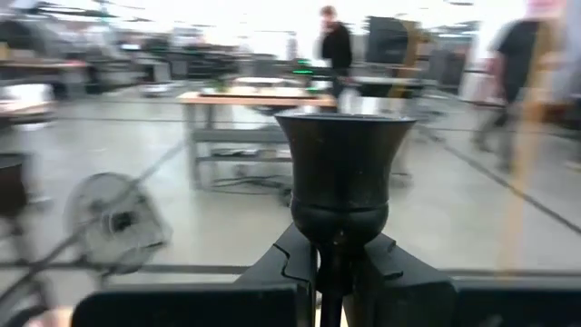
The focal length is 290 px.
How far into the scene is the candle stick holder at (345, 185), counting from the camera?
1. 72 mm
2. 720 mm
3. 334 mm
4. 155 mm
1
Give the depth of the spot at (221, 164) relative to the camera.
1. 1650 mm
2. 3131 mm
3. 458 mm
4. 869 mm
2
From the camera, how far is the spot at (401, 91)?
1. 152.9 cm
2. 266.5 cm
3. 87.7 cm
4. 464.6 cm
2
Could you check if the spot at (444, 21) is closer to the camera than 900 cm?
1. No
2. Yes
2
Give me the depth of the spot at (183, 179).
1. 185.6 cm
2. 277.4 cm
2
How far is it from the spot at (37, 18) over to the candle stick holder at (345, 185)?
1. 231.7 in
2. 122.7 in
1
